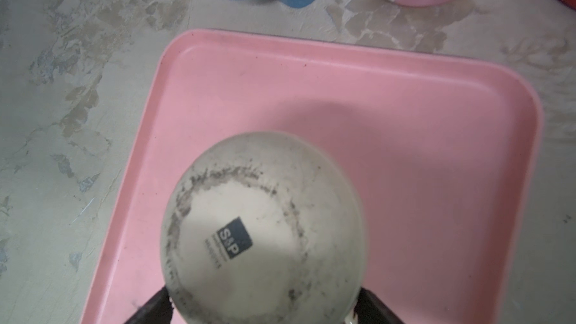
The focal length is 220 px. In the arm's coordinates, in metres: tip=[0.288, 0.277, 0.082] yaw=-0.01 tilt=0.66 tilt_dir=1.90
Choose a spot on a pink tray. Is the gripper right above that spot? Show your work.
Pink tray: pixel (427, 126)
Spot straight below the gripper: (262, 306)
Offset right in the picture ≈ 0.098 m
Offset up in the picture ≈ 0.091 m
Picture right, in the arm's axes = (cos(yaw), sin(yaw)) = (cos(-0.01), sin(-0.01)) = (1.000, -0.010)
Picture up, in the arm's axes = (-sin(yaw), cos(yaw)) = (0.010, 1.000)
Move = offset right × picture right + offset up × picture up = 0.098 × (1.000, -0.010) + 0.091 × (0.010, 1.000) = (0.099, 0.090) m
Goal = tip + move = (0.288, 0.277) + (0.099, 0.090) = (0.387, 0.367) m
Distance to move = √(0.099² + 0.090²) = 0.134 m
Lined up (within 0.02 m)? 0.134 ≥ 0.02, so no
